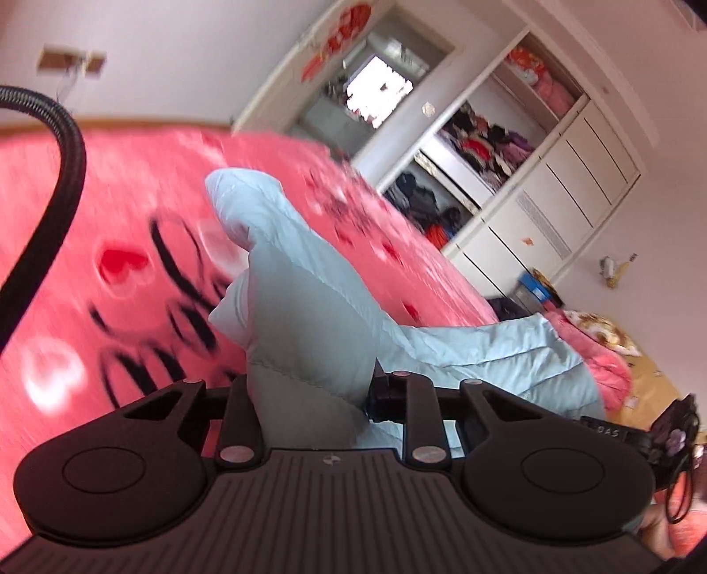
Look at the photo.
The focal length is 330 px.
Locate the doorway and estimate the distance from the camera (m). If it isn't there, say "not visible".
(376, 88), 2.9m

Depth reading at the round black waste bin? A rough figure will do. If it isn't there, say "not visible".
not visible

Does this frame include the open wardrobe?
Yes.

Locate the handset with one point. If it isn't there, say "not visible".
not visible

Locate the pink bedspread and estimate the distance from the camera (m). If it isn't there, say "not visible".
(110, 198), 0.3m

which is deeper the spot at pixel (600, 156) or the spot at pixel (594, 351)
The spot at pixel (600, 156).

